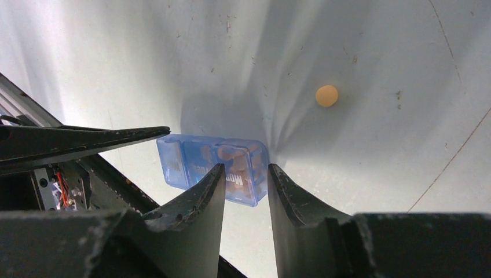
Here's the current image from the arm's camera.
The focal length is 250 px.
Prompt: How much is the width of the tiny round orange pill?
Response: around 0.01 m

Prompt: closer one? the tiny round orange pill / the translucent blue pill box
Response: the tiny round orange pill

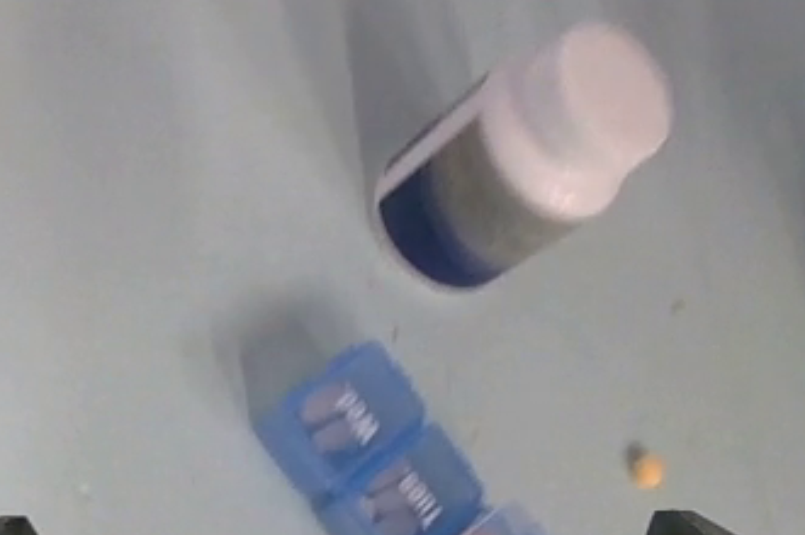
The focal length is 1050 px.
Prompt: How much is the width of the blue pill box at (341,421)?
Response: around 0.03 m

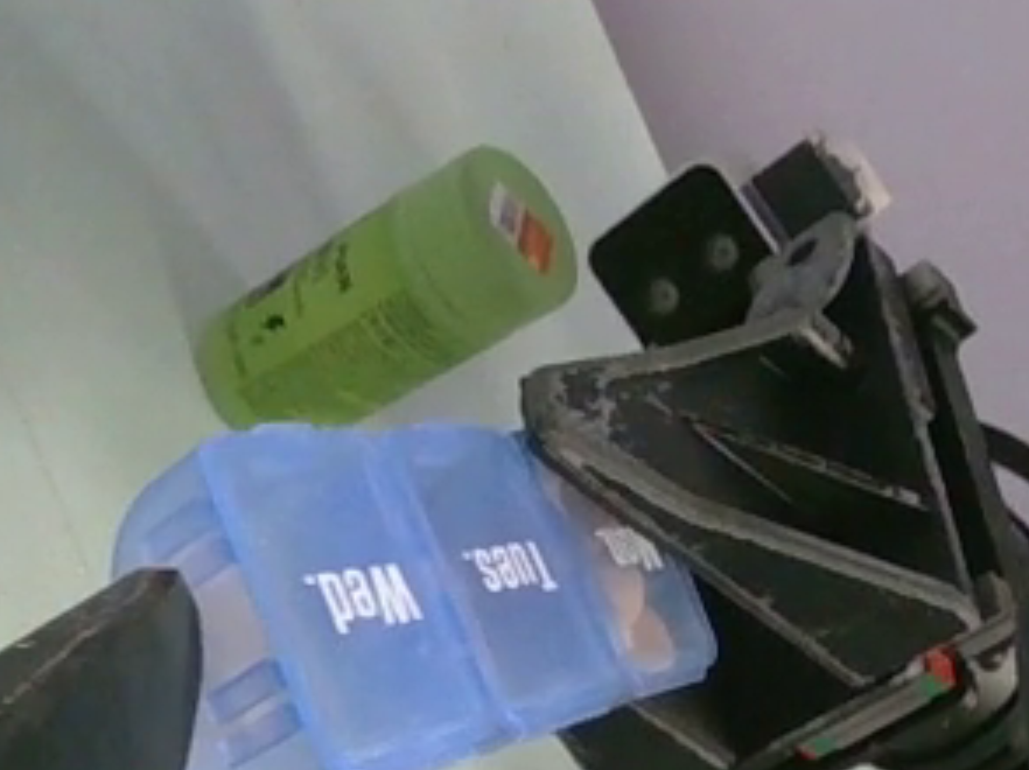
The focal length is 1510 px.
Prompt: How much is the width of the green bottle?
Response: around 0.05 m

